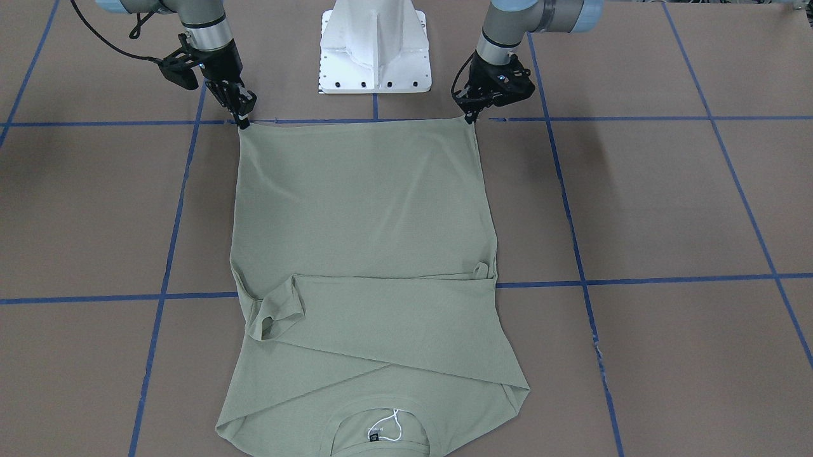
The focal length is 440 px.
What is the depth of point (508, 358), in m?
0.777
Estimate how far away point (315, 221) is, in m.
0.884
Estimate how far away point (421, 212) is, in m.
0.903
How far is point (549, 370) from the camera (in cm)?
78.5
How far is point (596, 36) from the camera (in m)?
1.142
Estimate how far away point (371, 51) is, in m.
0.984
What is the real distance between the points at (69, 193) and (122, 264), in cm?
20.4
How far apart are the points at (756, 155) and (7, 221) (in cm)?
159.9
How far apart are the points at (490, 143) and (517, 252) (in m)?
0.265
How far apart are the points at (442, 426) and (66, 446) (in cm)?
60.5
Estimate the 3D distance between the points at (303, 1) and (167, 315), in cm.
84.2
